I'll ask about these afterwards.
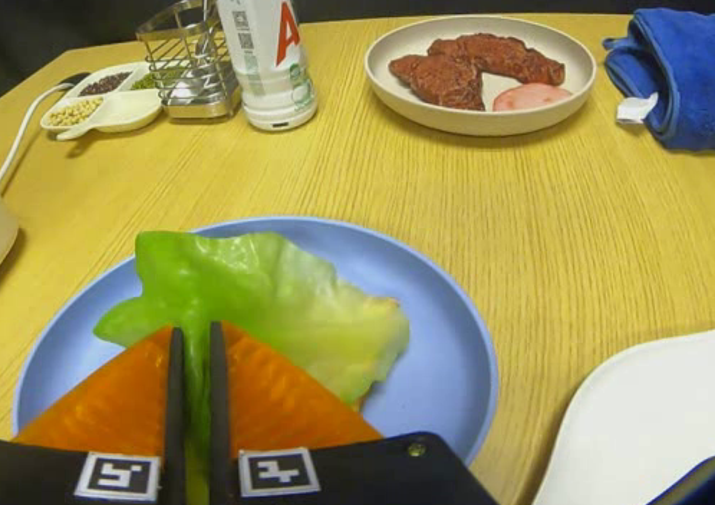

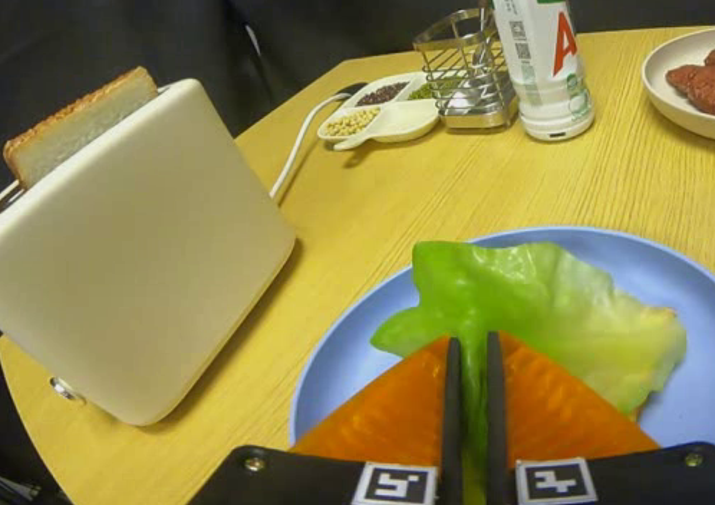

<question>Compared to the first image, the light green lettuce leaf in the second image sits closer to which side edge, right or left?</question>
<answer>right</answer>
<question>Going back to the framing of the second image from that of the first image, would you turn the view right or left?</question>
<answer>left</answer>
